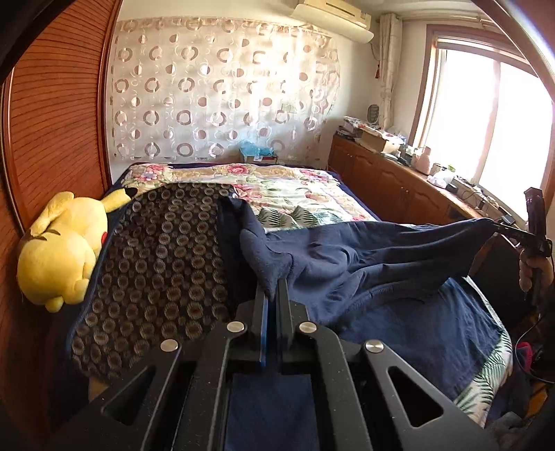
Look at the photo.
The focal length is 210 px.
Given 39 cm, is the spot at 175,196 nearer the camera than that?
yep
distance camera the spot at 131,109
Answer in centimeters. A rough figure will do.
136 cm
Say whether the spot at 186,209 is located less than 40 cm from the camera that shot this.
yep
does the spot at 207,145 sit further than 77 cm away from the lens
yep
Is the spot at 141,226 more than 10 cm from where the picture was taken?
yep
